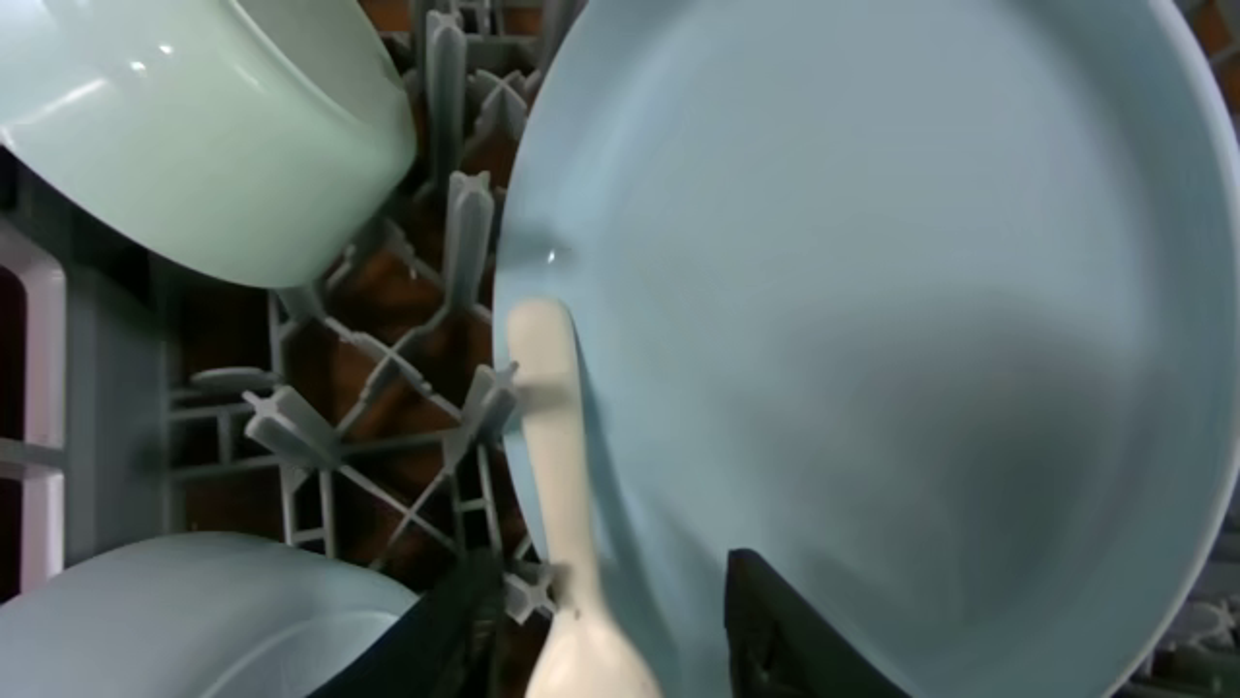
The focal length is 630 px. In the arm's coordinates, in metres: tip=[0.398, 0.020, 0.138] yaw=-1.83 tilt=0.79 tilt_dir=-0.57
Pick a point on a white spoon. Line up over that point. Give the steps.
White spoon: pixel (553, 483)
Spot straight below the gripper: (534, 567)
Gap right in the picture ≈ 0.005 m
Gap up in the picture ≈ 0.021 m
Picture right, in the arm's axes = (cos(yaw), sin(yaw)) = (cos(-1.83), sin(-1.83)) = (-0.256, -0.967)
Picture up, in the arm's axes = (-sin(yaw), cos(yaw)) = (0.967, -0.256)
Move = gap right × picture right + gap up × picture up = 0.005 × (-0.256, -0.967) + 0.021 × (0.967, -0.256) = (0.019, -0.010) m
Goal = tip + move = (0.398, 0.020) + (0.019, -0.010) = (0.417, 0.010) m
Length of the move = √(0.019² + (-0.010)²) = 0.021 m
Lined up already (within 0.02 m)? 0.021 ≥ 0.02, so no
